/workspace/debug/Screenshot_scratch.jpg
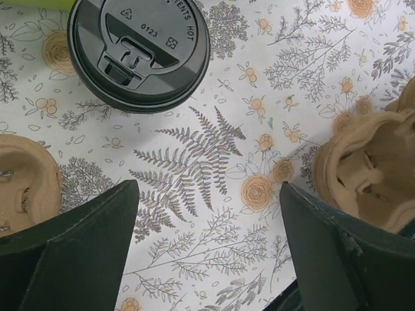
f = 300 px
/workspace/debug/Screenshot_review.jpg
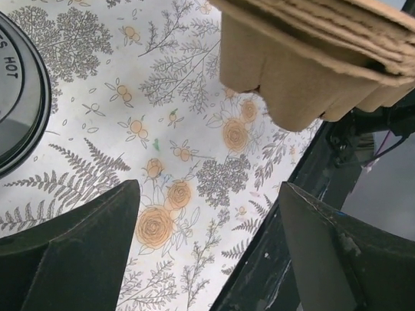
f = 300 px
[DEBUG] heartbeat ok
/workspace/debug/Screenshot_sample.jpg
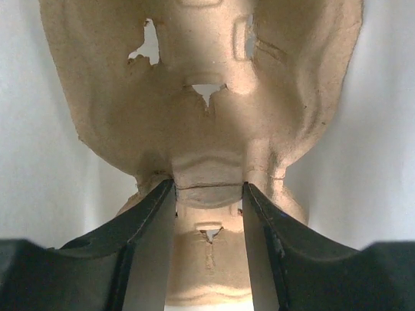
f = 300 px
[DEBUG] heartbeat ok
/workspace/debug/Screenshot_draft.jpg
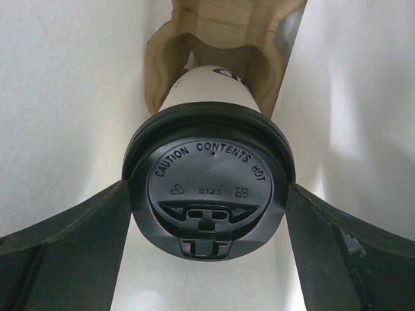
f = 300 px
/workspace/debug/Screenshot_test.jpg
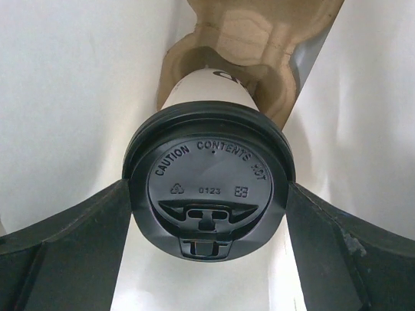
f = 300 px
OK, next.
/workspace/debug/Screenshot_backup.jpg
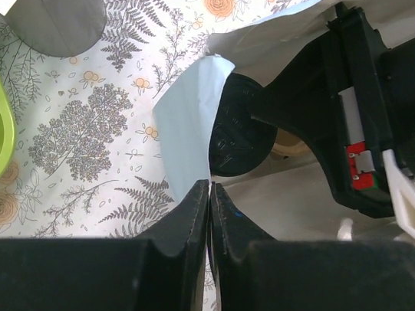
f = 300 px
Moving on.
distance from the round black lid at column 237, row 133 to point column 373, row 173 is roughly 139 millimeters
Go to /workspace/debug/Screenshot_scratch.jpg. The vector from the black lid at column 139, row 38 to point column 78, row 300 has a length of 147 millimeters.
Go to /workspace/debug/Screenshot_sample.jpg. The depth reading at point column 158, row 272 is 99 millimeters.
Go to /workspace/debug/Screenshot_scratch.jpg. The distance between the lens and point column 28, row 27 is 265 millimeters.
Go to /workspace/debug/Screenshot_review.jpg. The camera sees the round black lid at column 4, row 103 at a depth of 128 millimeters.
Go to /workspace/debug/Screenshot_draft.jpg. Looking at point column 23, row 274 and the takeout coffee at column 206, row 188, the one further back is the takeout coffee at column 206, row 188.
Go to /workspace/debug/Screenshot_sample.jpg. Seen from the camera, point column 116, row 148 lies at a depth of 133 millimeters.
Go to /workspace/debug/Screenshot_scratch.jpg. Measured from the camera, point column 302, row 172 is 354 millimeters away.
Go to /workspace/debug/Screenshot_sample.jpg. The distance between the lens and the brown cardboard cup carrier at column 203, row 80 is 143 millimeters.
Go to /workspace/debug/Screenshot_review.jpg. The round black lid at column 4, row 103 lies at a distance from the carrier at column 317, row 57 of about 131 millimeters.
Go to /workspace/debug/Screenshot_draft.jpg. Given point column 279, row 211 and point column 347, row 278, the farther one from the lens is point column 279, row 211.
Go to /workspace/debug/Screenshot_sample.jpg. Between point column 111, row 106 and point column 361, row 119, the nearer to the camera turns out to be point column 111, row 106.
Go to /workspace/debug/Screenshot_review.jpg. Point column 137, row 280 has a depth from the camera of 279 millimeters.
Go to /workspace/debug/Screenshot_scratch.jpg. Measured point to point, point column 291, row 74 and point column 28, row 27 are 272 millimeters apart.
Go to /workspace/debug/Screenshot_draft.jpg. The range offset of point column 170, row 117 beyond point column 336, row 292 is 40 millimeters.
